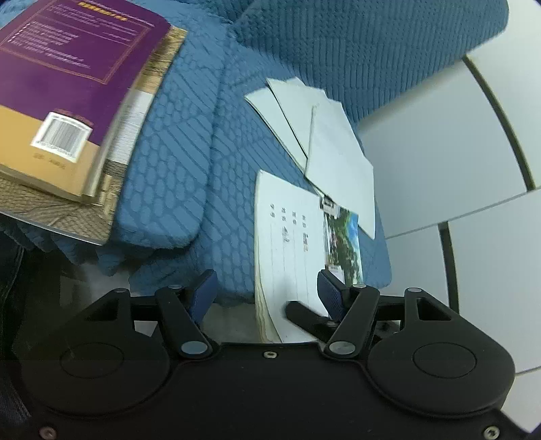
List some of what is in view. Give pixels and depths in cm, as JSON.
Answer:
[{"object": "blue sofa seat", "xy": [163, 190], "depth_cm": 18.4}, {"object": "thin notebook", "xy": [290, 243], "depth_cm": 26.5}, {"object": "purple book", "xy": [74, 78], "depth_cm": 11.4}]

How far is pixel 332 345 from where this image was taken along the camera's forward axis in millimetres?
62

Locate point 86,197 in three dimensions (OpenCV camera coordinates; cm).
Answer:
(-10.7, -1.1, 12.0)

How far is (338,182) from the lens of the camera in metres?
0.367

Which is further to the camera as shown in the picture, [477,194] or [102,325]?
[477,194]

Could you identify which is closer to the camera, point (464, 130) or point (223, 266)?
point (223, 266)

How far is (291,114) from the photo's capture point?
0.346 metres

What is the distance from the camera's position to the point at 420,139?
0.508m

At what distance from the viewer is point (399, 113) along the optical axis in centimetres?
55.1

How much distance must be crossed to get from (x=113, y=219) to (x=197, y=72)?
0.197 metres

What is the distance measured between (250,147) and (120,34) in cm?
18.3

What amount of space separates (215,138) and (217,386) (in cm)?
23.1

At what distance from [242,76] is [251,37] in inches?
3.82

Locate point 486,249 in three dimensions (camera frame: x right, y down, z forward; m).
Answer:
(0.439, 0.067, 0.374)

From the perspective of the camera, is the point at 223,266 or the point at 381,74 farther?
the point at 381,74

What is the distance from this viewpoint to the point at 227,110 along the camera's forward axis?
0.855 feet

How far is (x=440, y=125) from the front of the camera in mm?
468

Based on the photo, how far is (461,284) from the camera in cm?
40.4
